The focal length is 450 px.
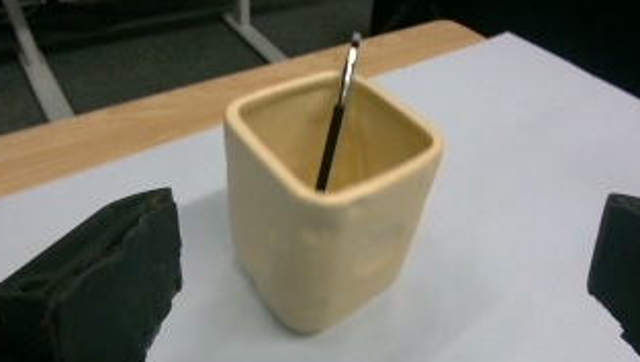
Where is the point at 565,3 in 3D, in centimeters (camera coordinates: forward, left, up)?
(99.9, -56.5, 41.0)

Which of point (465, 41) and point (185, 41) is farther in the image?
point (185, 41)

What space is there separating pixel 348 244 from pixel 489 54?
42.0cm

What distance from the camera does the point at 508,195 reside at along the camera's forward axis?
345mm

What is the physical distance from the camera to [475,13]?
1.277m

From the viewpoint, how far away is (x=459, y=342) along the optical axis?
250 millimetres

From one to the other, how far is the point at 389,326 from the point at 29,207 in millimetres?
243

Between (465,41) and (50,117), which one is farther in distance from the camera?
(50,117)

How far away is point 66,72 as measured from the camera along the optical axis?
1.501 meters

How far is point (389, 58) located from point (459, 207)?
0.864 ft

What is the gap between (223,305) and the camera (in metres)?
0.256

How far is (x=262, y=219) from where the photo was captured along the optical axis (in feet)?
0.675

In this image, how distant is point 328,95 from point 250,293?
124mm

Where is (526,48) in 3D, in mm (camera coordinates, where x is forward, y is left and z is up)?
(540, -256, 165)

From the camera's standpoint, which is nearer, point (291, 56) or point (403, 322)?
point (403, 322)

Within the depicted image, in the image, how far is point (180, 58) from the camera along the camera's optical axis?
162.6cm

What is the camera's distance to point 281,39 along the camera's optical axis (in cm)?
178.6

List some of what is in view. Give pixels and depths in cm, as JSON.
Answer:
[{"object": "cup", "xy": [336, 225], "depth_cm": 17.7}]
